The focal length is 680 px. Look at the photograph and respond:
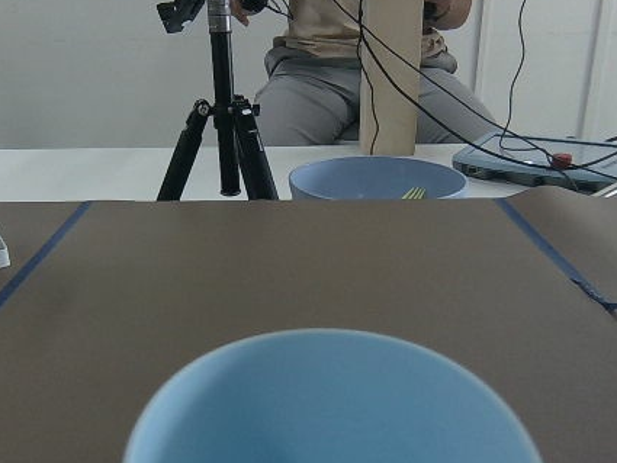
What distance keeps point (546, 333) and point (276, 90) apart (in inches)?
47.36

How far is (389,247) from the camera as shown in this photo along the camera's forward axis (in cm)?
54.2

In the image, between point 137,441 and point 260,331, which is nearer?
point 137,441

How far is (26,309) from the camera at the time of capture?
43.6cm

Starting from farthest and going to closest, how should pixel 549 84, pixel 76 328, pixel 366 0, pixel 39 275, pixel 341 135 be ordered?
pixel 549 84
pixel 341 135
pixel 366 0
pixel 39 275
pixel 76 328

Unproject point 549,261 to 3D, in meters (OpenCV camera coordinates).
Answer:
(0.181, 0.023, 0.518)

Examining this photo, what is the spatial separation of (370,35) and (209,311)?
86.1cm

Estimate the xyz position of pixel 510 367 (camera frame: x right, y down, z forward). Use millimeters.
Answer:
(111, 75, 375)

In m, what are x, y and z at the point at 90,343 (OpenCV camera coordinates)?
(-0.130, 0.067, 0.396)

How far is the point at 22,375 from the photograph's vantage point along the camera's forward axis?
362 millimetres

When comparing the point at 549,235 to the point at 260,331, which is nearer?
the point at 260,331

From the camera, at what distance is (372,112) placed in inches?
47.96

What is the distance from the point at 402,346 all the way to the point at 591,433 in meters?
0.182

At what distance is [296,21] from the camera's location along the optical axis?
1627 millimetres

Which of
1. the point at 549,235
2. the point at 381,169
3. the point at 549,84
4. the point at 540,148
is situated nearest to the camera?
the point at 549,235

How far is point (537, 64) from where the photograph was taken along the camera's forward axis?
252.5cm

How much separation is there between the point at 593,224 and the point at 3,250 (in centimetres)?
48.4

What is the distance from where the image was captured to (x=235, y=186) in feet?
2.380

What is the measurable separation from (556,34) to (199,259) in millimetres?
2313

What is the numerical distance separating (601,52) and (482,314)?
2.397m

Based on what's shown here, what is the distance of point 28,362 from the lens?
1.232 ft

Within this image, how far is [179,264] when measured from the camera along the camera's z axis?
50.8 cm

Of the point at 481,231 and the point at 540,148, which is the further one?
the point at 540,148
